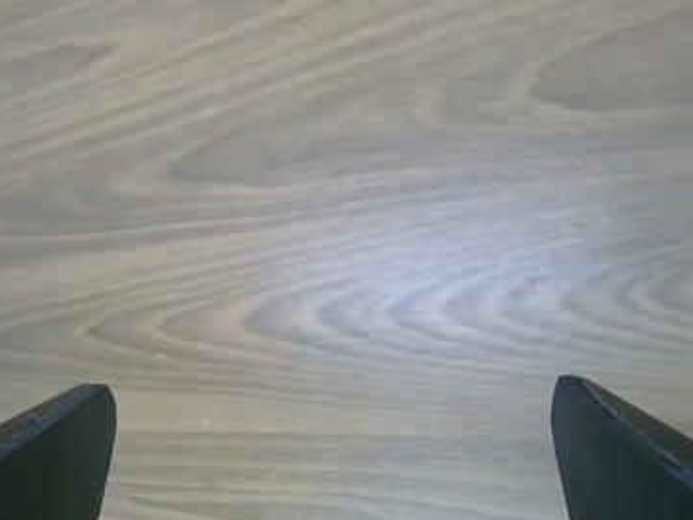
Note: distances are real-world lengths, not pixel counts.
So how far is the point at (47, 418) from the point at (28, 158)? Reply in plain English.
Measured in 3D, the distance from the point at (47, 418) to the point at (28, 158) is 0.29 m.
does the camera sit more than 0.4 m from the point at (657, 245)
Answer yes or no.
No.
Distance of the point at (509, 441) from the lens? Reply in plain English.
The distance between the camera and the point at (509, 441) comes out to 0.24 m.
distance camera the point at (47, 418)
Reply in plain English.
The estimated depth of the point at (47, 418) from the camera is 0.12 m.
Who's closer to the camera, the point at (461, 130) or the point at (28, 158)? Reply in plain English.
The nearer to the camera, of the point at (461, 130) and the point at (28, 158), is the point at (461, 130).
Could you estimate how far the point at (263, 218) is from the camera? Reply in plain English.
Measured from the camera, the point at (263, 218) is 0.30 m away.
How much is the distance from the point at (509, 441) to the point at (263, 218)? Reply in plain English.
In the real scene, the point at (509, 441) and the point at (263, 218) are separated by 0.13 m, point to point.
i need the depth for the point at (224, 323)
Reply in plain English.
The point at (224, 323) appears at a camera distance of 0.31 m.
